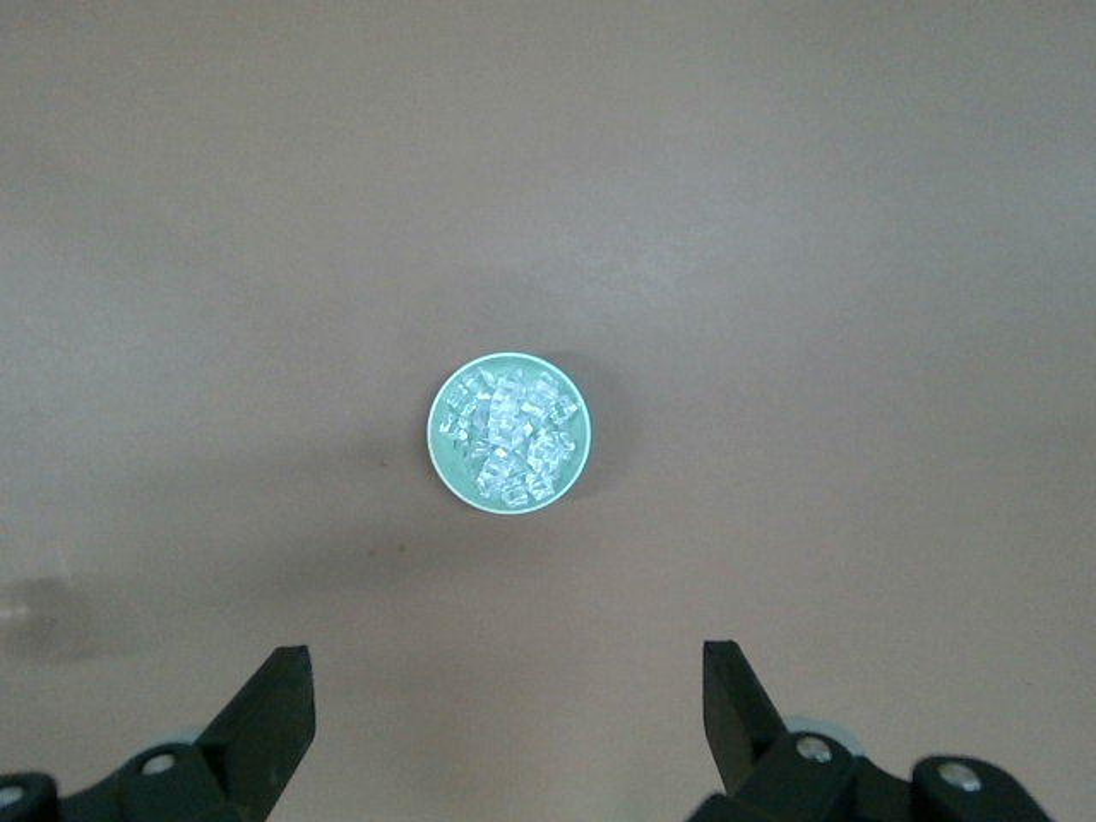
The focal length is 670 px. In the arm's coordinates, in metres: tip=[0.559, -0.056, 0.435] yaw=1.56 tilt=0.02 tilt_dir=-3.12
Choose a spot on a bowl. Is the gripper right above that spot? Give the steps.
Bowl: pixel (439, 458)
Going straight down, the gripper lands at: (535, 440)
Gap right in the image: about -0.080 m
Gap up in the image: about -0.013 m
Image right, in the arm's axes = (cos(yaw), sin(yaw)) = (cos(1.56), sin(1.56)) = (0.011, 1.000)
Image up, in the arm's axes = (-sin(yaw), cos(yaw)) = (-1.000, 0.011)
Move = gap right * image right + gap up * image up = -0.080 * (0.011, 1.000) + (-0.013) * (-1.000, 0.011) = (0.012, -0.080) m
Goal = tip + move = (0.559, -0.056) + (0.012, -0.080) = (0.571, -0.136) m
Distance to move = sqrt(0.012^2 + (-0.080)^2) = 0.081 m
Lined up (within 0.02 m)? 0.081 >= 0.02, so no
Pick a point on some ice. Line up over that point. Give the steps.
Ice: pixel (511, 428)
Going straight down, the gripper lands at: (535, 440)
Gap right in the image: about -0.020 m
Gap up in the image: about 0.010 m
Image right, in the arm's axes = (cos(yaw), sin(yaw)) = (cos(1.56), sin(1.56)) = (0.011, 1.000)
Image up, in the arm's axes = (-sin(yaw), cos(yaw)) = (-1.000, 0.011)
Move = gap right * image right + gap up * image up = -0.020 * (0.011, 1.000) + 0.010 * (-1.000, 0.011) = (-0.010, -0.020) m
Goal = tip + move = (0.559, -0.056) + (-0.010, -0.020) = (0.549, -0.076) m
Distance to move = sqrt((-0.010)^2 + (-0.020)^2) = 0.022 m
Already lined up (within 0.02 m)? 0.022 >= 0.02, so no
